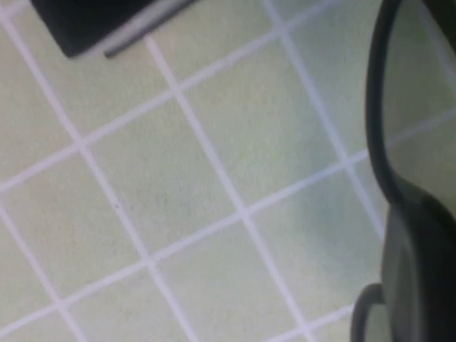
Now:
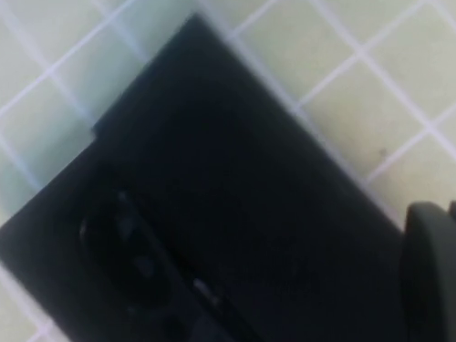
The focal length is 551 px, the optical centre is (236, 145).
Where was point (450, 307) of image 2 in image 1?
on the gripper
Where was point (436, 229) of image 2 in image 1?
on the gripper
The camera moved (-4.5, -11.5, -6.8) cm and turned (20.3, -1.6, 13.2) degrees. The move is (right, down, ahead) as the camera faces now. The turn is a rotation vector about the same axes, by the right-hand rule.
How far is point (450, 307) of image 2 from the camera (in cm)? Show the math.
In image 1: it moves with the camera, so can't triangulate
Depth ≈ 6.9 cm
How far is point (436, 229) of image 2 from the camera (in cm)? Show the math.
In image 1: it moves with the camera, so can't triangulate
Depth ≈ 9.9 cm
